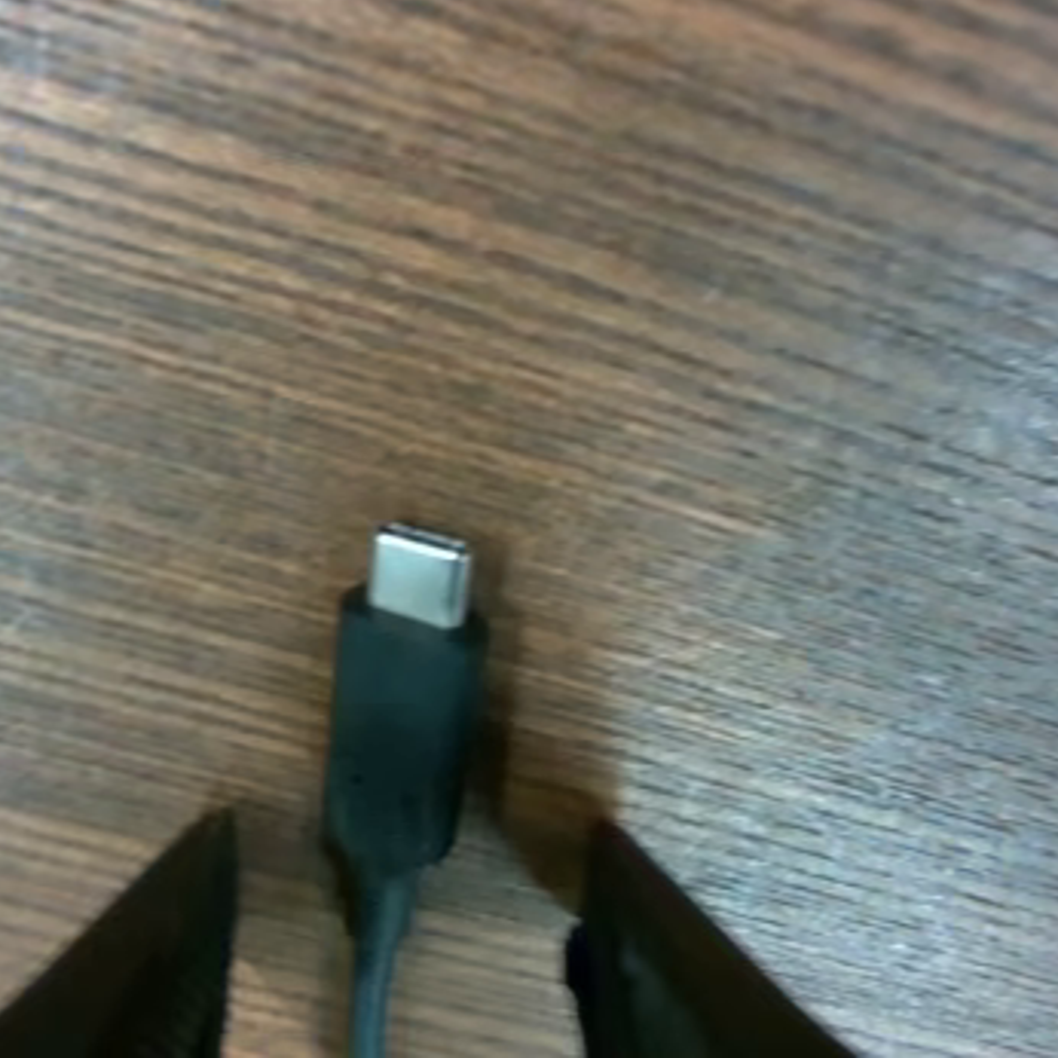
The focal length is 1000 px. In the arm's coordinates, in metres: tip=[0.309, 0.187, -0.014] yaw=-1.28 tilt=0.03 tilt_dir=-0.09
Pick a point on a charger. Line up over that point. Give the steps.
Charger: pixel (408, 735)
Going straight down, the gripper lands at: (404, 869)
Offset right in the image ≈ 0.000 m
Offset up in the image ≈ 0.019 m
Image right, in the arm's axes = (cos(yaw), sin(yaw)) = (cos(-1.28), sin(-1.28)) = (0.287, -0.958)
Image up, in the arm's axes = (-sin(yaw), cos(yaw)) = (0.958, 0.287)
Move = offset right · image right + offset up · image up = 0.000 · (0.287, -0.958) + 0.019 · (0.958, 0.287) = (0.018, 0.005) m
New position = tip + move = (0.309, 0.187) + (0.018, 0.005) = (0.327, 0.192) m
Length of the move = √(0.018² + 0.005²) = 0.019 m
Lined up to begin with (within 0.02 m)? 0.019 < 0.02, so yes
